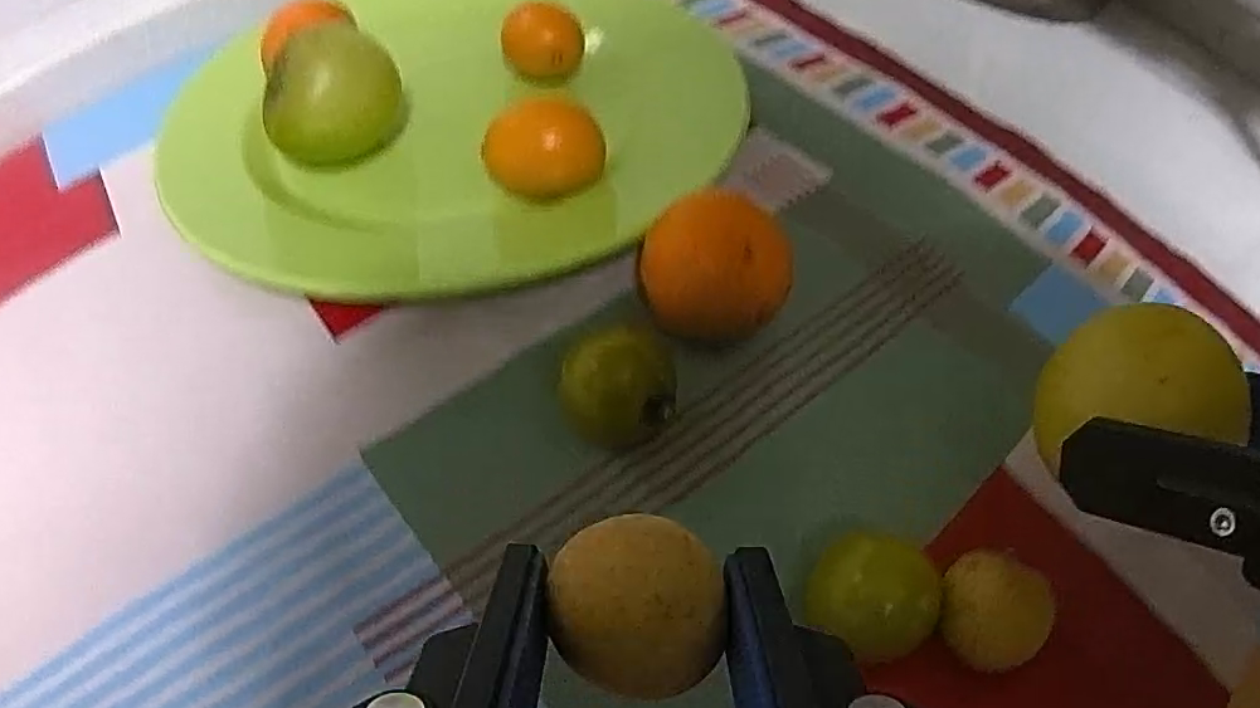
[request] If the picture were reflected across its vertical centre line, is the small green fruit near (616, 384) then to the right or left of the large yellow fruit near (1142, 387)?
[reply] Right.
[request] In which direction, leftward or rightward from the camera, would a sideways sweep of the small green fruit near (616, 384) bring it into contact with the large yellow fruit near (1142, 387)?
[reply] Rightward.
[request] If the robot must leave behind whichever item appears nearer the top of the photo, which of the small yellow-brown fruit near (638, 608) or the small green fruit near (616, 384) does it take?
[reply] The small yellow-brown fruit.
